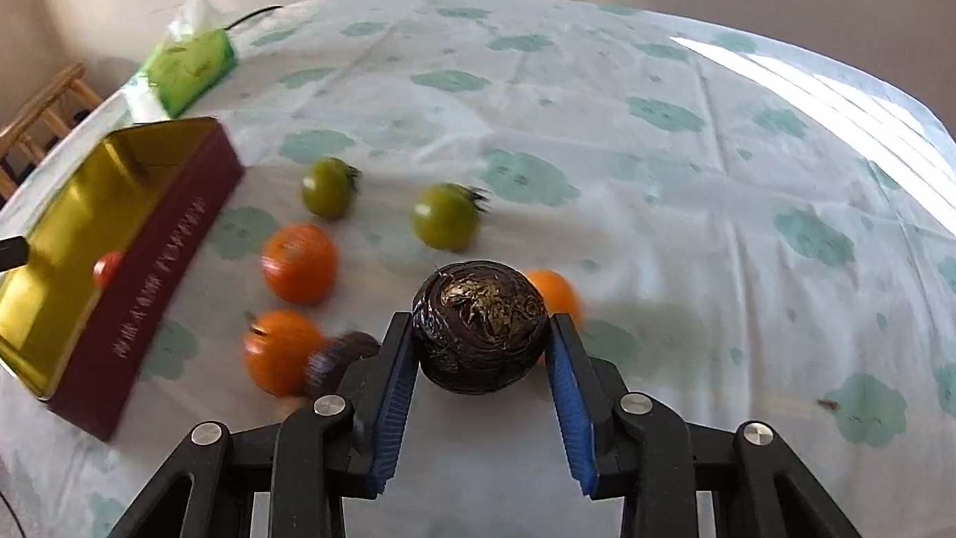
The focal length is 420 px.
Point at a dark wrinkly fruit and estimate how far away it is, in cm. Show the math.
Pixel: (480, 336)
Endpoints: (412, 329), (549, 325)
Apparent span = √((549 - 412)² + (329 - 325)²) = 137 px
Physical span ≈ 3.7 cm
Distance from the camera = focal length · physical span / apparent span = 420 · 3.7 / 137 = 11.3 cm
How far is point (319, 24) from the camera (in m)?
0.509
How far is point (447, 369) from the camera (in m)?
0.106
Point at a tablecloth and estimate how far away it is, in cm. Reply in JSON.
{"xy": [689, 191], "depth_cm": 25.2}
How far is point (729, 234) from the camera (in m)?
0.225
